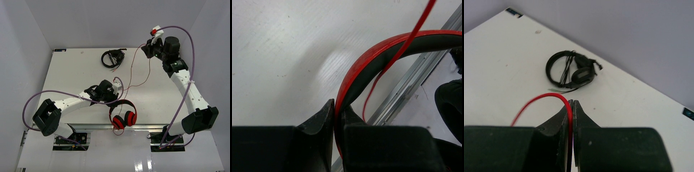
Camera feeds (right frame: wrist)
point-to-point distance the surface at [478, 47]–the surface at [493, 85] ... 9 inches
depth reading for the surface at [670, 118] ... 20 inches
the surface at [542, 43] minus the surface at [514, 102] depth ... 6 inches
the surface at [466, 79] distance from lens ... 22 inches
